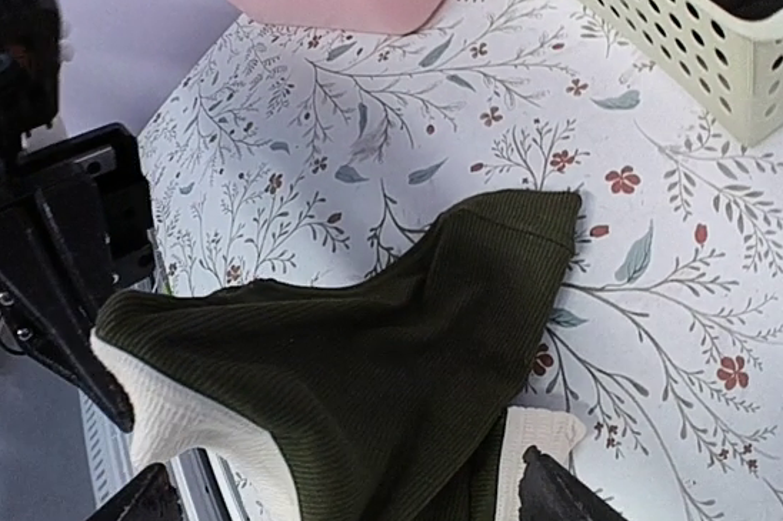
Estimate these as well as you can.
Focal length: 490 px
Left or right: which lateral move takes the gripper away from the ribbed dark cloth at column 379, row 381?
left
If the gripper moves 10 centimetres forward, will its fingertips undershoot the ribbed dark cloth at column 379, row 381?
no
